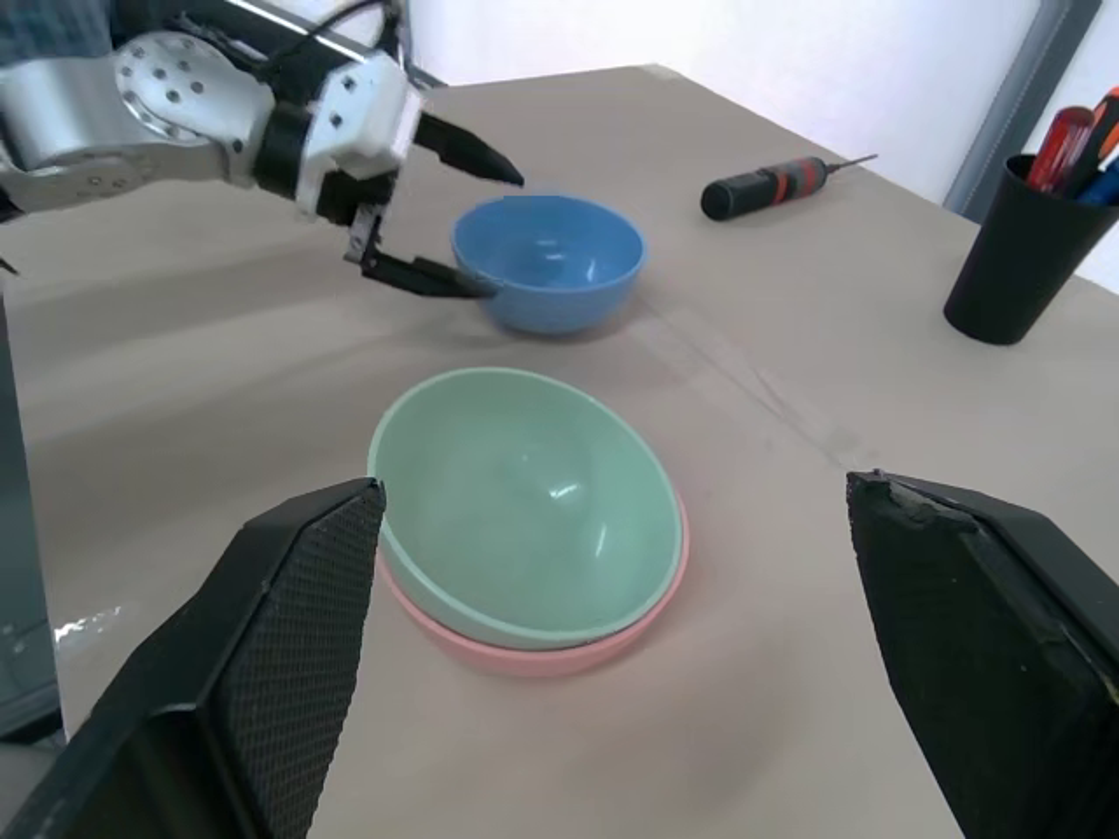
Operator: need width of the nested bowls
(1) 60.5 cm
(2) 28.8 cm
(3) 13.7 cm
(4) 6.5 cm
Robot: (3) 13.7 cm
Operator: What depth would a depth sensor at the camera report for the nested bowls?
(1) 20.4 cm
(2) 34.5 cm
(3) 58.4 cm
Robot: (2) 34.5 cm
